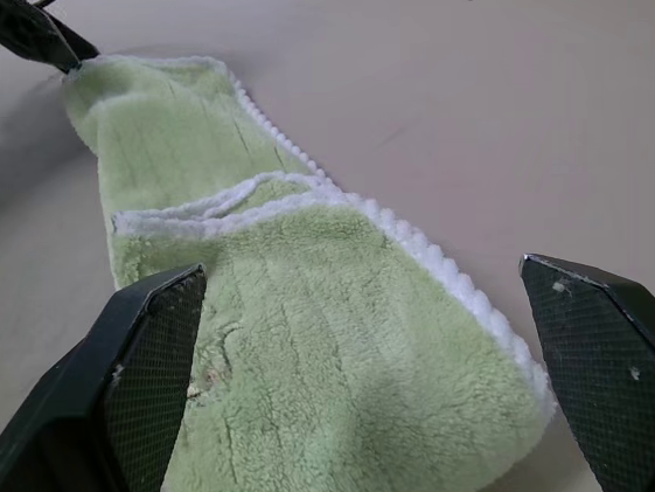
Does the gap between the lens and the surface at column 115, row 258 exceed 6 cm?
A: Yes
B: No
A: Yes
Judging from the image, how far is the surface at column 420, row 338 from the surface at column 252, row 228?
A: 14 cm
B: 7 cm
B: 7 cm
Given 10 cm, is the surface at column 366, row 241 nearer the camera than that?
A: No
B: Yes
A: No
How far is the surface at column 272, row 284 away from the surface at column 366, row 241?
A: 6 cm
B: 11 cm
C: 4 cm
D: 2 cm
C: 4 cm
Which is further off, the surface at column 158, row 154 or the surface at column 340, row 219?
A: the surface at column 340, row 219
B: the surface at column 158, row 154
B: the surface at column 158, row 154
the depth at the surface at column 420, row 338?
A: 13 cm
B: 6 cm
C: 29 cm
A: 13 cm
What's the length of the vector from the surface at column 340, row 219 to the surface at column 158, row 154?
A: 16 cm
B: 11 cm
C: 7 cm
D: 23 cm
B: 11 cm
Tell me how far into the scene the surface at column 272, row 284 sits, measured from the camera.
A: 25 cm
B: 16 cm
C: 41 cm
D: 66 cm
B: 16 cm
